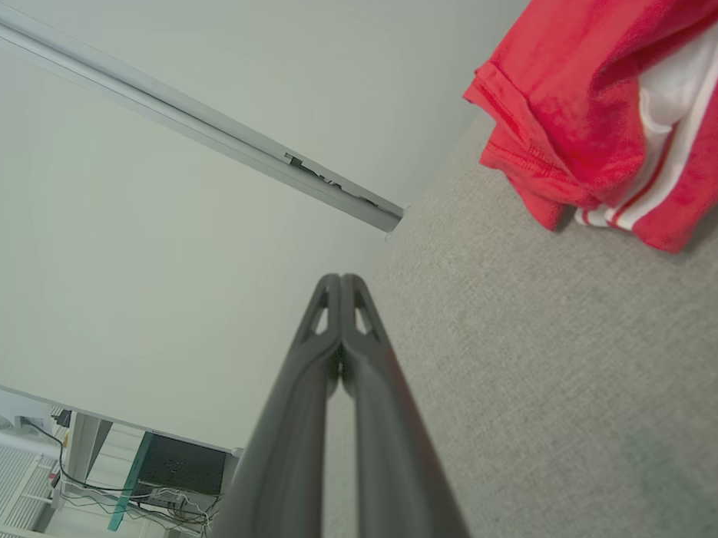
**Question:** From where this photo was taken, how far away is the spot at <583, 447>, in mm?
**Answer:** approximately 163mm

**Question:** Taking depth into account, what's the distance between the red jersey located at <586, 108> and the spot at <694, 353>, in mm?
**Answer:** approximately 104mm

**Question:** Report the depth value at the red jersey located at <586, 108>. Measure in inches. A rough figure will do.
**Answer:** approximately 6in

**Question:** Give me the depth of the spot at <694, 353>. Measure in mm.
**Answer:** approximately 141mm

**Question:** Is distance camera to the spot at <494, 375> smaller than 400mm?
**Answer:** yep

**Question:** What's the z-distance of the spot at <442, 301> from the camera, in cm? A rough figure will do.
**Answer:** approximately 29cm

